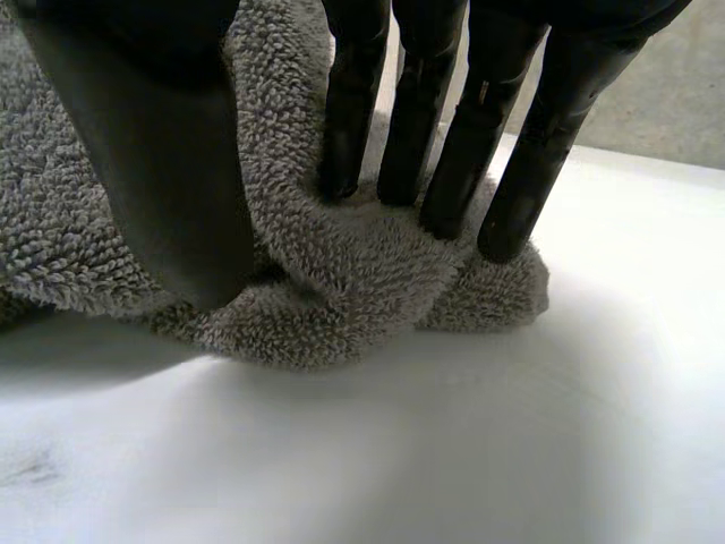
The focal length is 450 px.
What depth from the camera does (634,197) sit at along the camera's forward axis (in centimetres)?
43.6

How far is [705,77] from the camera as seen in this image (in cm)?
50.9

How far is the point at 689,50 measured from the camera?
20.24 inches

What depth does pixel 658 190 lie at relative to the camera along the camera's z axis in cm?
45.5

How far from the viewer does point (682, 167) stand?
1.732 feet

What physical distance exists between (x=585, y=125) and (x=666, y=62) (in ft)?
0.367

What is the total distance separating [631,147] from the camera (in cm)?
58.1

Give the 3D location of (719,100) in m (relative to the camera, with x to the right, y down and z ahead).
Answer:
(0.412, -0.192, 0.504)

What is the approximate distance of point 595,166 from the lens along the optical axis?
53.6 cm

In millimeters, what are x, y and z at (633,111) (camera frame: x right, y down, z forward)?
(355, -202, 570)

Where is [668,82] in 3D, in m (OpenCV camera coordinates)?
(0.376, -0.225, 0.535)

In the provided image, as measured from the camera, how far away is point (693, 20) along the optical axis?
1.658 feet

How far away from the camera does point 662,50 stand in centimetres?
53.2
